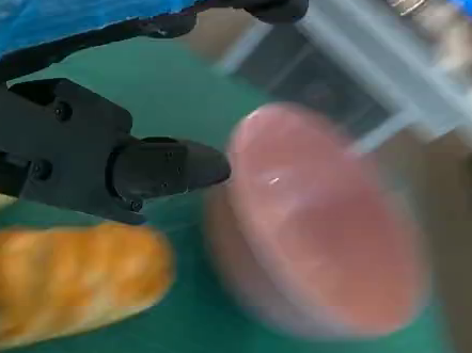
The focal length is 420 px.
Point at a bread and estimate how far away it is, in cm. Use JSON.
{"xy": [57, 283], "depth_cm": 22.8}
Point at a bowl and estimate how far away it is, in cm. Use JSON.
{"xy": [315, 246], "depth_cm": 40.3}
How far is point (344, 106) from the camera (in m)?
1.398
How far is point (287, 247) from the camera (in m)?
0.403
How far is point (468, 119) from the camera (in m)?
1.097
